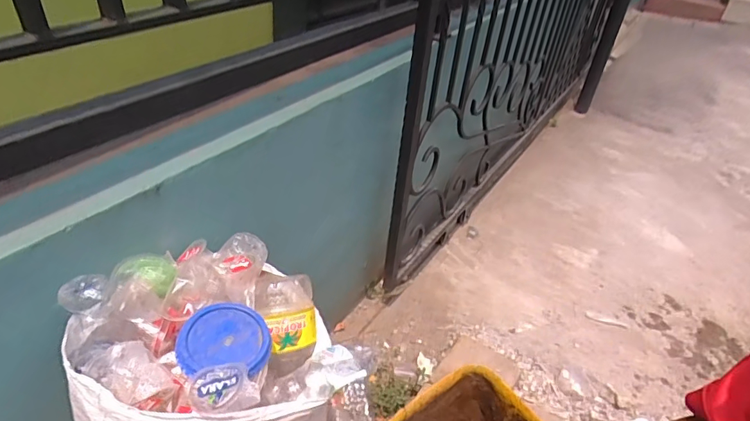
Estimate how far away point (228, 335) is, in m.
0.611
